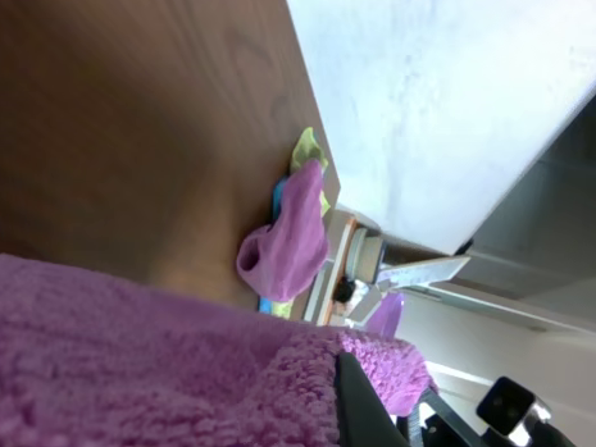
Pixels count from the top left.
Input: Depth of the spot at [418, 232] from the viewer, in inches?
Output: 51 inches
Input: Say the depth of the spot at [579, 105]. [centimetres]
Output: 50 centimetres
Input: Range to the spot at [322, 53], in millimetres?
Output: 562 millimetres
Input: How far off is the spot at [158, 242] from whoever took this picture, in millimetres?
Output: 348 millimetres
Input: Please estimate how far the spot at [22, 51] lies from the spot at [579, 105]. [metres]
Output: 0.57 metres
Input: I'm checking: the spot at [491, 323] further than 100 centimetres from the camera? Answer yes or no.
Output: yes
